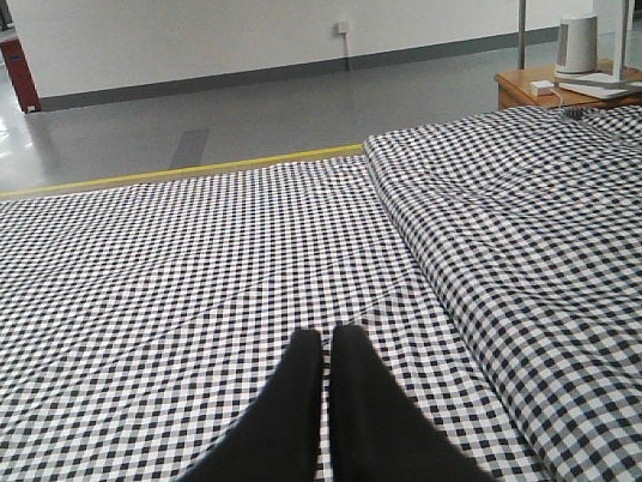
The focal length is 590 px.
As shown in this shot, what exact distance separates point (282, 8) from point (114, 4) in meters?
1.229

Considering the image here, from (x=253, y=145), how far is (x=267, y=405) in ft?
10.998

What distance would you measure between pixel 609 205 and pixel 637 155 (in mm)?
224

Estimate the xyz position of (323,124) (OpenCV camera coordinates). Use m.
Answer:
(0.018, -0.707, 3.570)

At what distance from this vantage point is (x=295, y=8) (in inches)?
176.67

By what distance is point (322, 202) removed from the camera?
1.308 metres

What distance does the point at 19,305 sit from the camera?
3.551 feet

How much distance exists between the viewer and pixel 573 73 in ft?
6.213

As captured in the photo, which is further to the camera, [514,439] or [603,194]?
[603,194]

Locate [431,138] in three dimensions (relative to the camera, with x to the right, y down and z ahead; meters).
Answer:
(0.257, -0.237, 1.368)

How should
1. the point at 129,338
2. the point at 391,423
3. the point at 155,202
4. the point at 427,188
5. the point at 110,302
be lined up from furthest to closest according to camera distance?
the point at 155,202, the point at 427,188, the point at 110,302, the point at 129,338, the point at 391,423

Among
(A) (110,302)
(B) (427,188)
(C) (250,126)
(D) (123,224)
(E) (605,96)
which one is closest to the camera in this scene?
(A) (110,302)

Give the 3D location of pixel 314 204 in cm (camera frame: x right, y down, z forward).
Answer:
(-1.5, -8.0, 130.1)

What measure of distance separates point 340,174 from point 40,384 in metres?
0.809

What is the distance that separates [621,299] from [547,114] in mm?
748

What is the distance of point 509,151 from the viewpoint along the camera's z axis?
1.210 metres

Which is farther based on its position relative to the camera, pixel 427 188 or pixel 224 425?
pixel 427 188

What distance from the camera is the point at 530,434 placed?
0.631 meters

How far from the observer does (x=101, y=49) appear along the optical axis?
450.5cm

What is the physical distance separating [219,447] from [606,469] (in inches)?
22.12

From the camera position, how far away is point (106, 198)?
59.41 inches

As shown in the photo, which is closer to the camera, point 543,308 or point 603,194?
point 543,308

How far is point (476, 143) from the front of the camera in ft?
4.207
